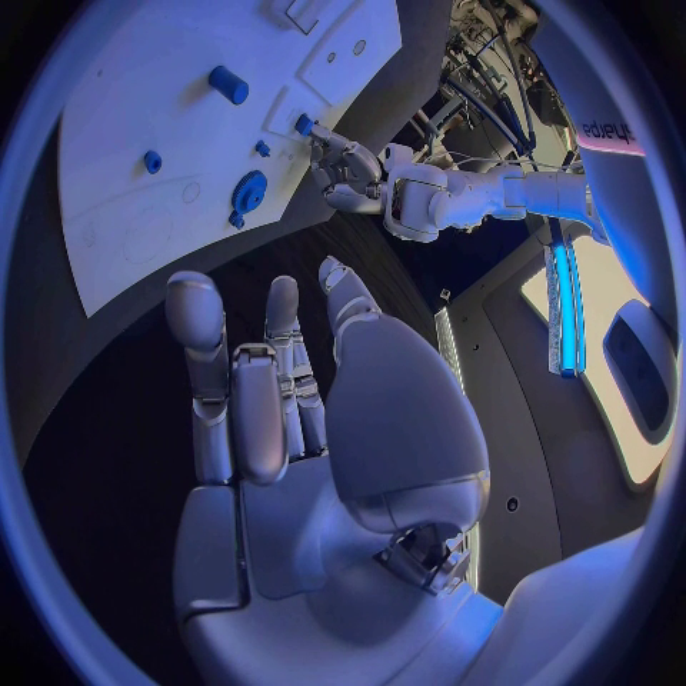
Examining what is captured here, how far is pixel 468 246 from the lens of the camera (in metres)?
2.39

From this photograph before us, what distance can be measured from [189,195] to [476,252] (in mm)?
3372

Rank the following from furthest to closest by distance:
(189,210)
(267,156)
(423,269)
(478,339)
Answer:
(423,269), (478,339), (267,156), (189,210)

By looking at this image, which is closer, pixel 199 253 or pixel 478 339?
pixel 199 253

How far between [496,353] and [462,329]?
634 millimetres

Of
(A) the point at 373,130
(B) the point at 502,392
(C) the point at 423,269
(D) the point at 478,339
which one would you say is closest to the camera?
(A) the point at 373,130

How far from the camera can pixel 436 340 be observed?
98.46 inches

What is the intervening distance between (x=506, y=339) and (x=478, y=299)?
0.83 meters

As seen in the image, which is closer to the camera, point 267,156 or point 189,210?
point 189,210

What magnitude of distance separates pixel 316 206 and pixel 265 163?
1.247ft

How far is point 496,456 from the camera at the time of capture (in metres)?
1.16

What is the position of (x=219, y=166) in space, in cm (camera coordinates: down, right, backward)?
(-16.4, -13.8, -16.4)

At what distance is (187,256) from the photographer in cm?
22.7

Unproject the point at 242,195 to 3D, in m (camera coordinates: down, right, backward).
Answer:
(-0.167, -0.135, -0.225)

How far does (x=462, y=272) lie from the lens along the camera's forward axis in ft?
8.37

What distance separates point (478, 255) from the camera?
240.9cm

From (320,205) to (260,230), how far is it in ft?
0.96

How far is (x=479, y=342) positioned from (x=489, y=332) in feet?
0.56

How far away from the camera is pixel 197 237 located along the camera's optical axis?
219 millimetres

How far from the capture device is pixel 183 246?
20.2 cm

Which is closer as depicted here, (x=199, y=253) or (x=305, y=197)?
(x=199, y=253)

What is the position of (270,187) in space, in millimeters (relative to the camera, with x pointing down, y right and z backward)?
(-218, -118, -288)

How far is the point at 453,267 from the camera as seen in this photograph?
2546 millimetres
